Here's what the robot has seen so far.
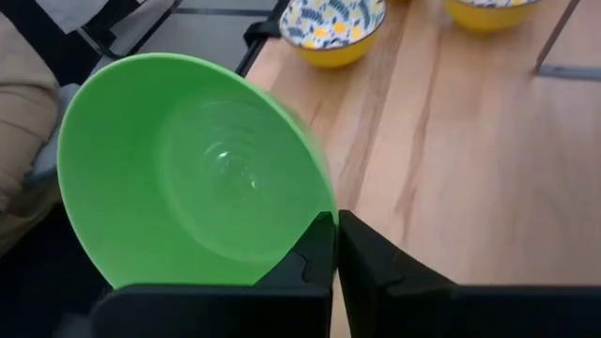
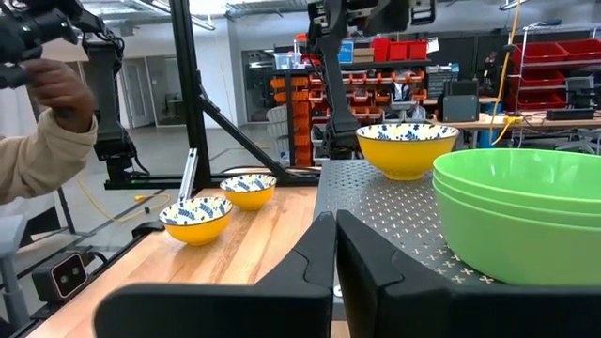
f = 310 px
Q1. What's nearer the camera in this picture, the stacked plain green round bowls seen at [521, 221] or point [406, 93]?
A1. The stacked plain green round bowls seen at [521, 221].

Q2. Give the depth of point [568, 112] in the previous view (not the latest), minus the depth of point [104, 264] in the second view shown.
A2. -17.8 cm.

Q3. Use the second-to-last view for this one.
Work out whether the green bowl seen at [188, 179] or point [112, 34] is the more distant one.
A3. Point [112, 34].

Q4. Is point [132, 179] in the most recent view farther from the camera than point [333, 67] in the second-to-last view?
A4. Yes.

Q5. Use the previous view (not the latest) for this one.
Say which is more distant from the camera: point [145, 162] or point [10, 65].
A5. Point [10, 65].

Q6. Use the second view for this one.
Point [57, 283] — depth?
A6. 37.7 cm.

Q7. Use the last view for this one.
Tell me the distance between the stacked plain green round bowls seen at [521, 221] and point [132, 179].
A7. 90.4 cm.

